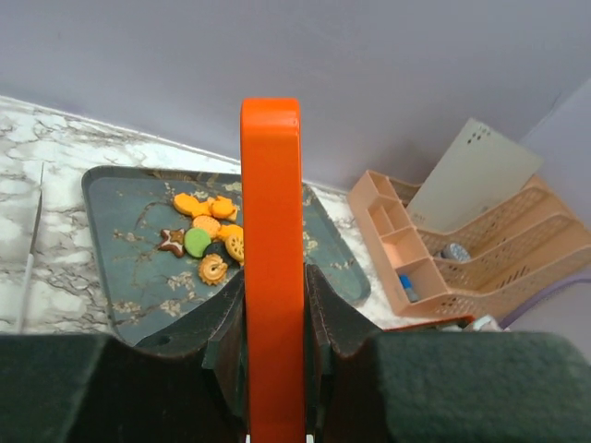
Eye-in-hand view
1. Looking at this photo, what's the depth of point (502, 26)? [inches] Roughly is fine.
Around 26 inches.
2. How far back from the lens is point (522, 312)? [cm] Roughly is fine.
I'd estimate 81 centimeters.
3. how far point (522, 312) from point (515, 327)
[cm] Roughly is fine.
4 centimeters or so.
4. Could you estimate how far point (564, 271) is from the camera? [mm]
It's roughly 711 millimeters from the lens.
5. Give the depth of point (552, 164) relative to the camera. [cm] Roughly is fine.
Depth: 82 centimeters.
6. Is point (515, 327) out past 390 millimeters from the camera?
Yes
